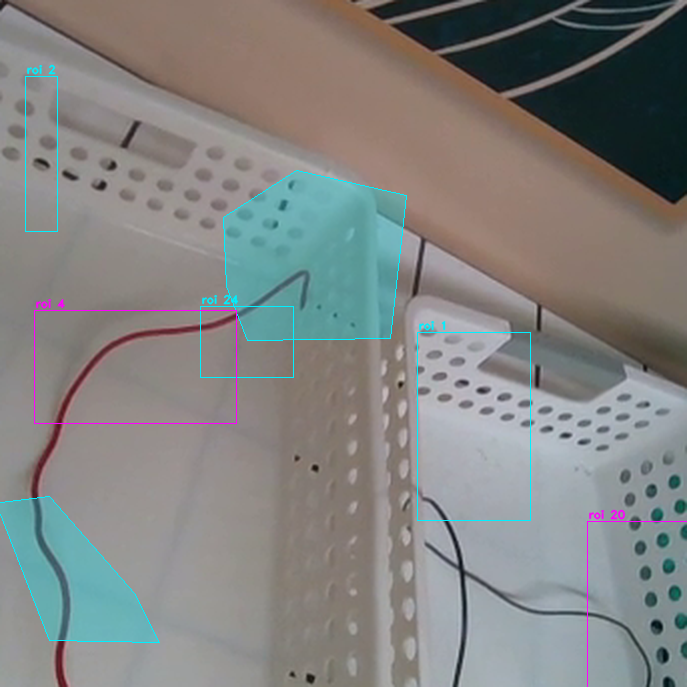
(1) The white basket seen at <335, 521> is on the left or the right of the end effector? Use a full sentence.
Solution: To line up with the white basket seen at <335, 521>, the gripper must shift right.
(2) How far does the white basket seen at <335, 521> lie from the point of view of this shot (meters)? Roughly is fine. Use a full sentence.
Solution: Seen from the camera, the white basket seen at <335, 521> lies at a depth of 0.34 m.
